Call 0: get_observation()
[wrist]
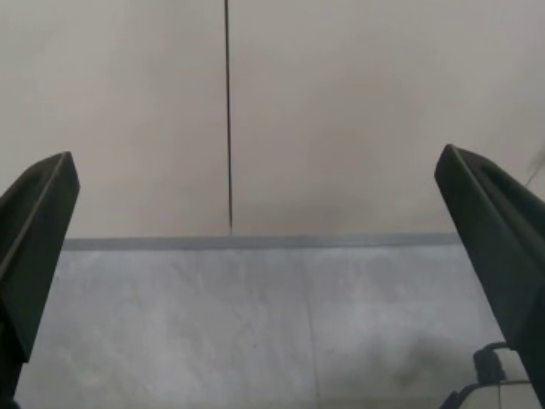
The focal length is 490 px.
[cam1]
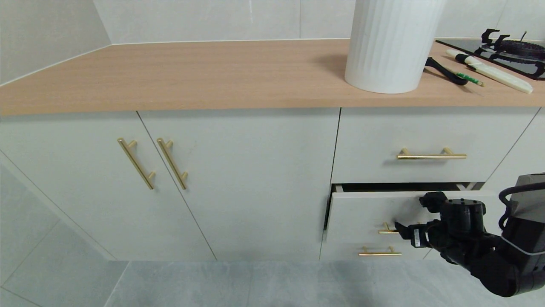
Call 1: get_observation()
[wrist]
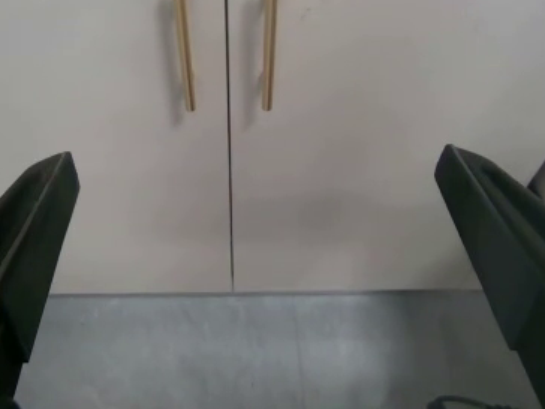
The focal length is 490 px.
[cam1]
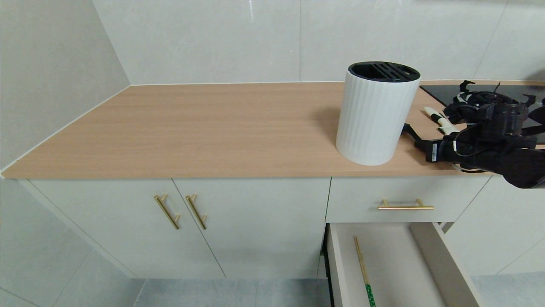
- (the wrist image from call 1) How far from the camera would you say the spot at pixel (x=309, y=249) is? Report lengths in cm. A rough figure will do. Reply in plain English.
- It's about 75 cm away.
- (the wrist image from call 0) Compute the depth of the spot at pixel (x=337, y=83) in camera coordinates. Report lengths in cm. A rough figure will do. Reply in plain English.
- The camera is 51 cm from the spot at pixel (x=337, y=83).
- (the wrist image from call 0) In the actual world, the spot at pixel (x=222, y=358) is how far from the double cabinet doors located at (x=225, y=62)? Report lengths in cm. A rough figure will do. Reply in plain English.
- Straight line: 42 cm.
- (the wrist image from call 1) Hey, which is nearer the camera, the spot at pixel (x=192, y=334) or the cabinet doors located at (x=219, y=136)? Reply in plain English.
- The cabinet doors located at (x=219, y=136) is in front.
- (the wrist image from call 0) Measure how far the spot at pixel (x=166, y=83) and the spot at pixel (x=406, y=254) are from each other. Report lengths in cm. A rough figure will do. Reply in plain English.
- They're about 52 cm apart.
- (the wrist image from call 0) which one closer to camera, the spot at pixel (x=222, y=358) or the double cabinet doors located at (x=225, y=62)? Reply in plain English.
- Looks like the double cabinet doors located at (x=225, y=62).
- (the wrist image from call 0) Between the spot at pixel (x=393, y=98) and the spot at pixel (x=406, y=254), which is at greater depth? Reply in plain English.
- The farther one is the spot at pixel (x=406, y=254).
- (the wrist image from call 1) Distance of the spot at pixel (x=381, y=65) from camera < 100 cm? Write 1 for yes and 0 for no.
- 1
